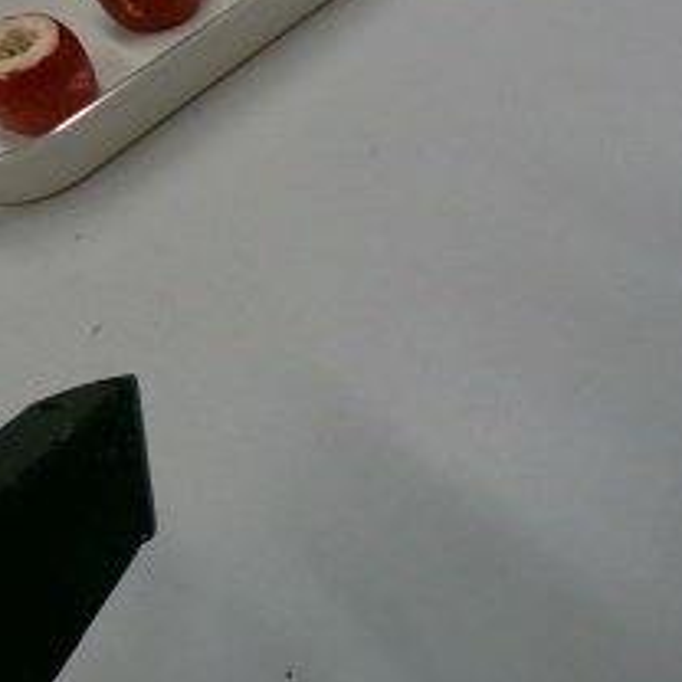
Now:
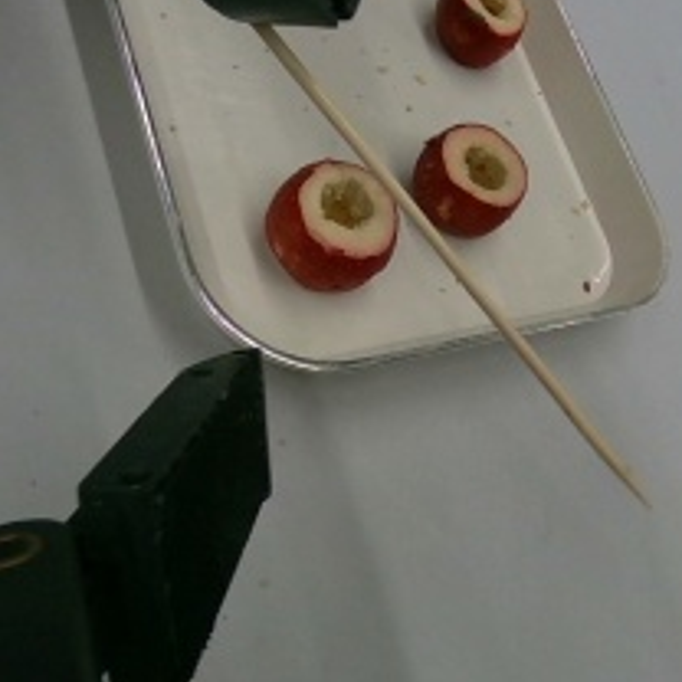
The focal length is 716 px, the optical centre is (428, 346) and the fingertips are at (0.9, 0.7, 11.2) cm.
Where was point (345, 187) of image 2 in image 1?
[5, 36]
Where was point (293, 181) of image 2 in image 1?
out of view
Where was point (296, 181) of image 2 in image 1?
out of view
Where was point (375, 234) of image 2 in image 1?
[42, 44]
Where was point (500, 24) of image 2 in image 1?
out of view
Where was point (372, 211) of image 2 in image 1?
[36, 35]
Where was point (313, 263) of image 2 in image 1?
[12, 102]
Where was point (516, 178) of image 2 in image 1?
out of view
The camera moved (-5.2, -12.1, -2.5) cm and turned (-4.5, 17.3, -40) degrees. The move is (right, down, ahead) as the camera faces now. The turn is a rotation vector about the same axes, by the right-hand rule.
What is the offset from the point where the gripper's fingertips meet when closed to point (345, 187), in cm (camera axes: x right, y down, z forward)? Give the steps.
In image 1: (5, 36)
Lens distortion: small
Corrected for the turn = (5, 36) rotated by (4.5, -17.3, 40) degrees = (68, -443)
Parallax in y = -443 − 187 = -630 px
Pixels from centre = -443 − 346 = -789 px
Depth = (focal length × move down − pixels from centre × move ahead) / parallax = (716 × (-12.1) − (-789) × (-2.5)) / (-630) = (-8663.6 − 1972.5) / (-630) = -10636.1 / (-630) = 16.9 cm
Right of the camera = (x − centre x) × depth / focal length = (345 − 428) × 16.9 / 716 = -2.0 cm
Down from the camera = (y − centre y) × depth / focal length = (187 − 346) × 16.9 / 716 = -3.8 cm
From the fingertips = (right, down, depth) − fingertips = (-2.0, -3.8, 16.9) − (0.9, 0.7, 11.2) = (-2.9, -4.5, 5.7) cm
Between the fingers? no
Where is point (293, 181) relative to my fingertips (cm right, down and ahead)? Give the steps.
In image 1: out of view, so can't triangulate
Depth ≈ 16.2 cm
Right of the camera = (x − centre x) × depth / focal length = (293 − 428) × 16.2 / 716 = -3.1 cm
Down from the camera = (y − centre y) × depth / focal length = (181 − 346) × 16.2 / 716 = -3.7 cm
From the fingertips = (right, down, depth) − fingertips = (-3.1, -3.7, 16.2) − (0.9, 0.7, 11.2) = (-4.0, -4.4, 5.0) cm
Between the fingers? no
